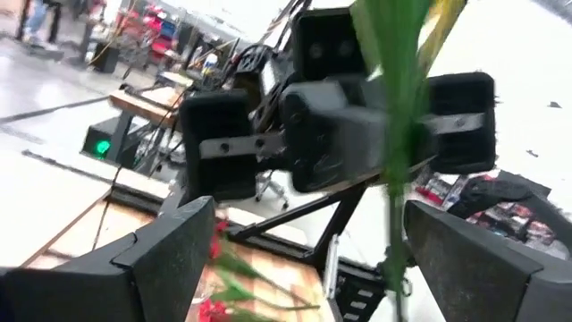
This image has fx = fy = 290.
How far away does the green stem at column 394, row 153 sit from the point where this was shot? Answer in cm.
9.5 cm
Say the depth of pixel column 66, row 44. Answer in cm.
431.4 cm
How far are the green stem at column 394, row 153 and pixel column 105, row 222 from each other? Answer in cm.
65.2 cm
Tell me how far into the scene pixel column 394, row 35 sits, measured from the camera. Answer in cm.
7.7 cm
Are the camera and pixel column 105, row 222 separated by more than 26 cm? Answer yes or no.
Yes
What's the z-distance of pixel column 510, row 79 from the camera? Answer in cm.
302.5 cm
